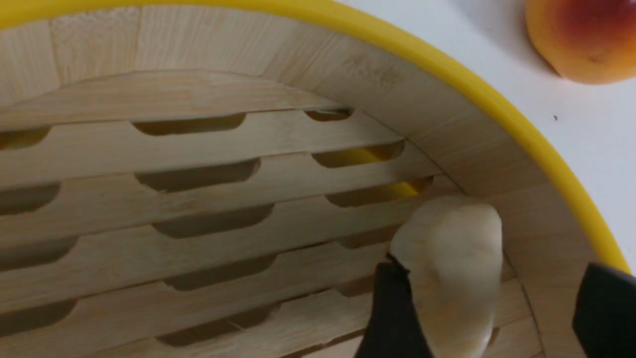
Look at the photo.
**Give me the range from the camera to the surface at (455, 100). (Unit: cm)**
13.9 cm

**What is the depth separation between the surface at (457, 329) and the surface at (408, 107), the farther of the two? (Unit: cm)**
2.3 cm

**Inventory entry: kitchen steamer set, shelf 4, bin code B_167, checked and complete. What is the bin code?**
The bin code is B_167.

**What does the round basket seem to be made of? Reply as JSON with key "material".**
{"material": "bamboo"}

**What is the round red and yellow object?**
A peach or nectarine

**The cream dumpling at (451, 258) is how far from the camera? (Unit: cm)**
12.5 cm

**How far into the scene is the surface at (197, 99), counting from the camera? (Unit: cm)**
13.1 cm

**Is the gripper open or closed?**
The gripper is open.

